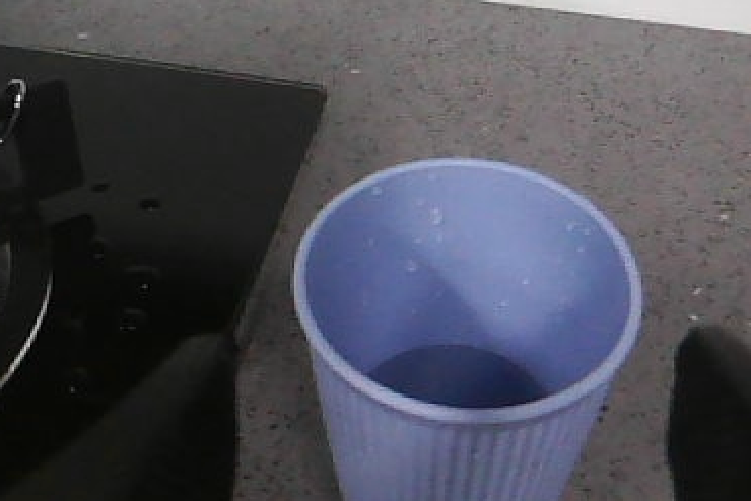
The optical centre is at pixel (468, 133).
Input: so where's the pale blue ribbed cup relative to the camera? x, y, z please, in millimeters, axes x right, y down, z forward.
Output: 4, 39, 282
